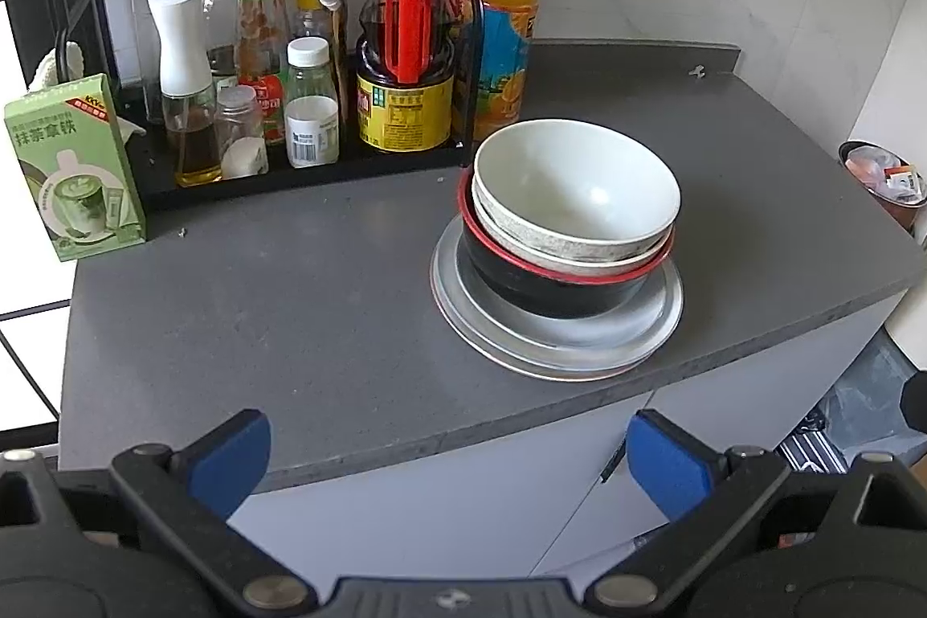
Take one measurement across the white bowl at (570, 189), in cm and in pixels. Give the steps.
Real size ≈ 15.8 cm
Opposite edges: (473, 178), (680, 204)
Size in the image = √((680 − 473)² + (204 − 178)²) = 209 px
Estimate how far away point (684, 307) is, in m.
0.54
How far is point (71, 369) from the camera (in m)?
0.43
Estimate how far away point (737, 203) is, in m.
0.68
